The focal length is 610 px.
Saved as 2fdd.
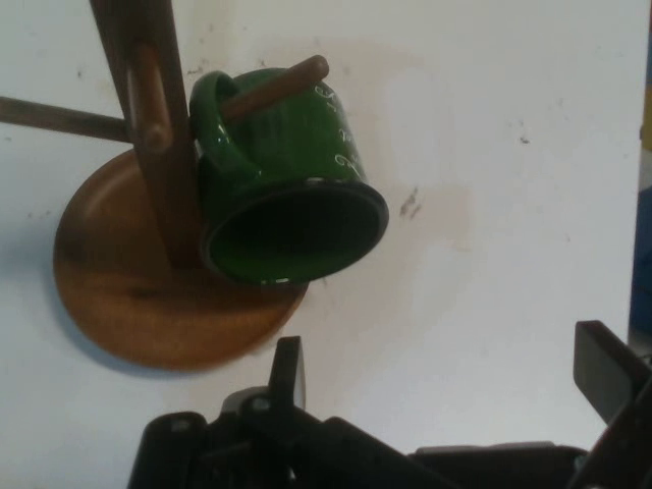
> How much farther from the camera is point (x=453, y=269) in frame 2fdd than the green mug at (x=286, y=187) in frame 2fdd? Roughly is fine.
14 cm.
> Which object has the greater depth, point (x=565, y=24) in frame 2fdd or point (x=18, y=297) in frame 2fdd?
Point (x=565, y=24) in frame 2fdd.
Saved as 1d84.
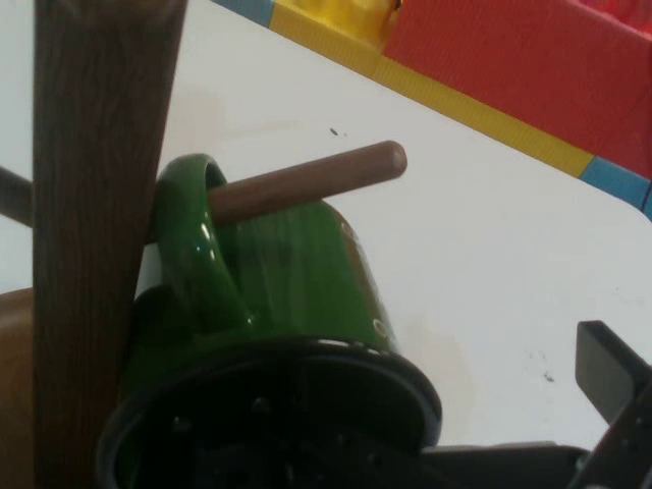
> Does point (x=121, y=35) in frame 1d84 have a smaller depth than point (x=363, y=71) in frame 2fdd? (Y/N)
Y.
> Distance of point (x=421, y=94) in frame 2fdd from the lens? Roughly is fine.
45 cm.
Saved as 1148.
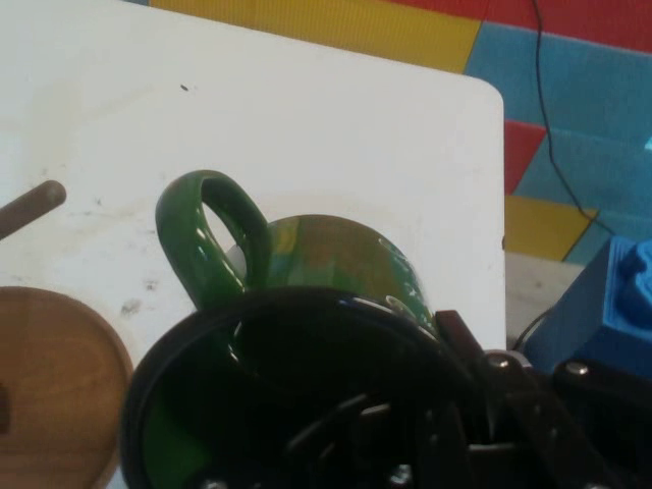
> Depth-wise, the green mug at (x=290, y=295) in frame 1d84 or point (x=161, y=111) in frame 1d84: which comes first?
Point (x=161, y=111) in frame 1d84.
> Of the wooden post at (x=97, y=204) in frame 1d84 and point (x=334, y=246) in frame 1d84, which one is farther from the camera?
Point (x=334, y=246) in frame 1d84.
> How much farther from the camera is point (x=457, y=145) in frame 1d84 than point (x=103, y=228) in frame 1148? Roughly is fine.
8 cm.
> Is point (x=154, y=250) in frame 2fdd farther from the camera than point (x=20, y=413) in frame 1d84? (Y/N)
Y.
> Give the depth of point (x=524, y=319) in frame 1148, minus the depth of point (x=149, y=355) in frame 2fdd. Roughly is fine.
71 cm.
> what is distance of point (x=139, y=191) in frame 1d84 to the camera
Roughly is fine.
14 cm.
